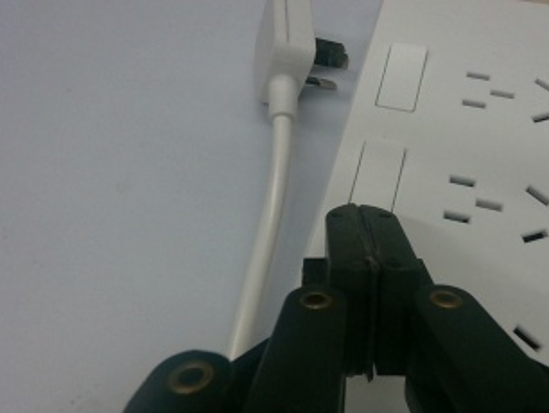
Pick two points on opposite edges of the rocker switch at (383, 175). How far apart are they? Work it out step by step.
Actual size ≈ 1.4 cm
Endpoints: (357, 170), (399, 179)
Size in the image = √((399 - 357)² + (179 - 170)²) = 43 px
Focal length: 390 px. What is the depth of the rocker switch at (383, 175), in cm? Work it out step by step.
Distance from the camera = focal length × actual size / size in the image = 390 × 1.4 / 43 = 12.7 cm
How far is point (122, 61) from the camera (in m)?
0.190
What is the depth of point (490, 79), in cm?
14.0
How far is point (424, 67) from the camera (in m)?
0.144
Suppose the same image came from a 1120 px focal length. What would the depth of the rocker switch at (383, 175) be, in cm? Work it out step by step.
Distance from the camera = focal length × actual size / size in the image = 1120 × 1.4 / 43 = 36.5 cm
